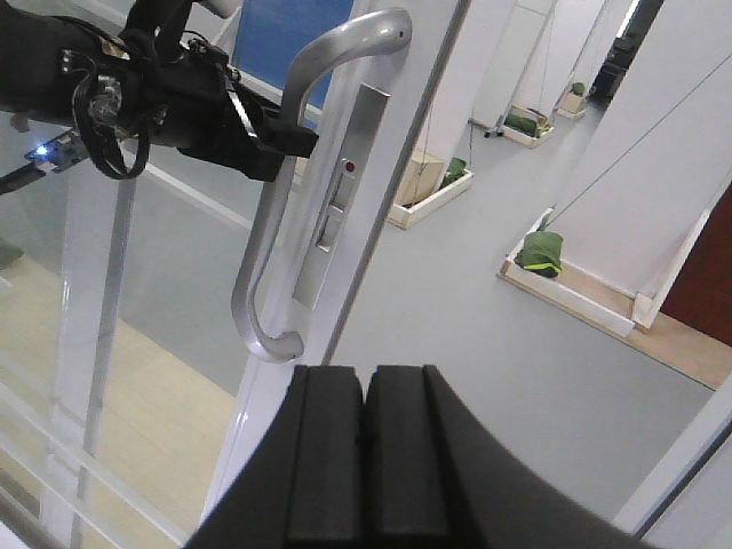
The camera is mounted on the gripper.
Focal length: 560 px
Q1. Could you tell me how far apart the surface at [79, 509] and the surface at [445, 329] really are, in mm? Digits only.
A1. 1491

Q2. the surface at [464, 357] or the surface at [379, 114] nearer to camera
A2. surface at [379, 114]

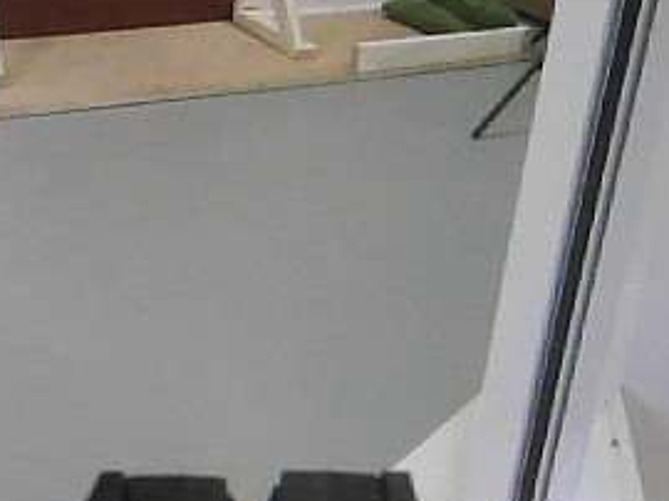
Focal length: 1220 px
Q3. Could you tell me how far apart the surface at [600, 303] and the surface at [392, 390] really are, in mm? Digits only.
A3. 1159

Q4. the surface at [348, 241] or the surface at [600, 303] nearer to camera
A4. surface at [600, 303]

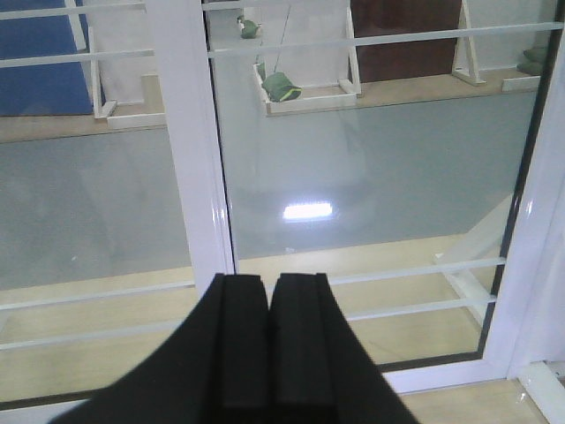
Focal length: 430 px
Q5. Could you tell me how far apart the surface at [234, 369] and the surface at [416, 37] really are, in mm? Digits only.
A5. 710

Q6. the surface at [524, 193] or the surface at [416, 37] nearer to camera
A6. surface at [416, 37]

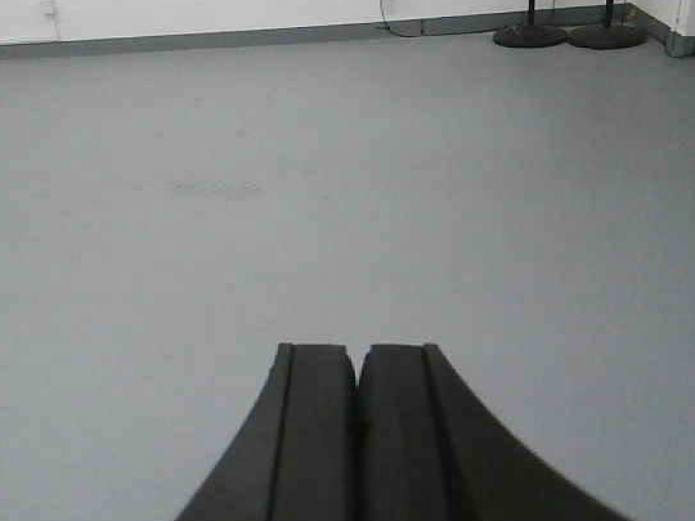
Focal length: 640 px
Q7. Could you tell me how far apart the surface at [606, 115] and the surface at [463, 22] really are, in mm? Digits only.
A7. 1483

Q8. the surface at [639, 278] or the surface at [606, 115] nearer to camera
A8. surface at [639, 278]

